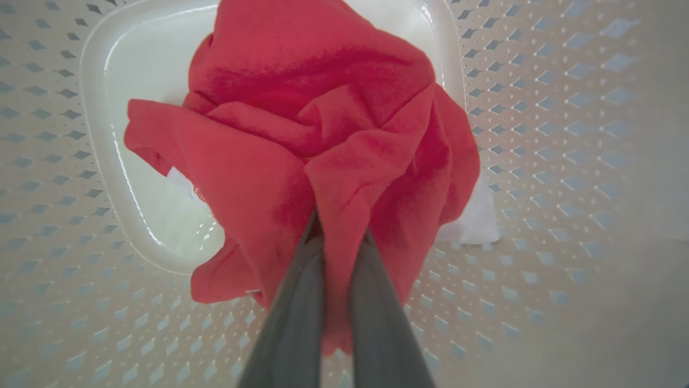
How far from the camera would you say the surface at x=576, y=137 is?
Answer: 0.13m.
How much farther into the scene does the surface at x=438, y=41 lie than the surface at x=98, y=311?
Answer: 0.07m.
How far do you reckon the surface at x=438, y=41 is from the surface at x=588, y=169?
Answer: 0.15m.
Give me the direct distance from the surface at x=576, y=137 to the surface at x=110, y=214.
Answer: 0.28m.
